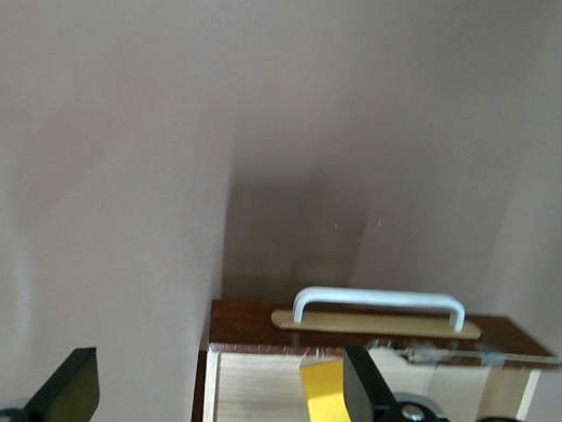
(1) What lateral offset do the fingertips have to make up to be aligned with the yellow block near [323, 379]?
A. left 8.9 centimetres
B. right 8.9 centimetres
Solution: B.
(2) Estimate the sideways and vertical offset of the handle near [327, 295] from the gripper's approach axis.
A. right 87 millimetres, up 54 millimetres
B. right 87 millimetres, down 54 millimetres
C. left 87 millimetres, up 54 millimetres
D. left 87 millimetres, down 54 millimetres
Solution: B.
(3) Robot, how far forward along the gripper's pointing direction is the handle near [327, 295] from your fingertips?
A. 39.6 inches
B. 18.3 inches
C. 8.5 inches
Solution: C.
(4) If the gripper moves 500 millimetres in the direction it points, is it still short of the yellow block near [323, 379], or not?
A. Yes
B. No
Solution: B.
